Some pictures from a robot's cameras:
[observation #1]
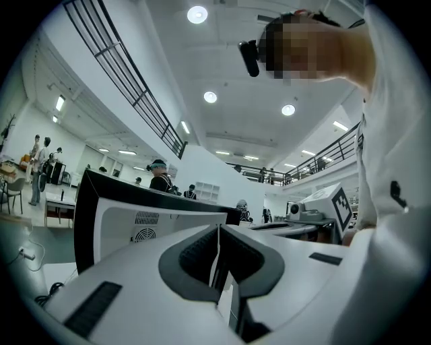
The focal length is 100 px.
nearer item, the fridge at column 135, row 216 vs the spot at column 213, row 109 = the fridge at column 135, row 216
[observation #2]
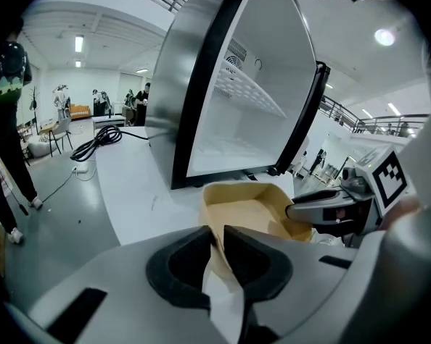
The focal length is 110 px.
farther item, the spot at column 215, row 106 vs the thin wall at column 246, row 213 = the spot at column 215, row 106
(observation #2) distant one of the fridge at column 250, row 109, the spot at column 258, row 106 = the fridge at column 250, row 109
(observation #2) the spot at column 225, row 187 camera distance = 0.15 metres
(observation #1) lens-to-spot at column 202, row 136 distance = 5.33 metres
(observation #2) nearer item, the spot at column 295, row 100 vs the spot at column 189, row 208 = the spot at column 189, row 208
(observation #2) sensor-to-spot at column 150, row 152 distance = 0.27 metres
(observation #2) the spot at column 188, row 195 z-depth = 0.20 metres
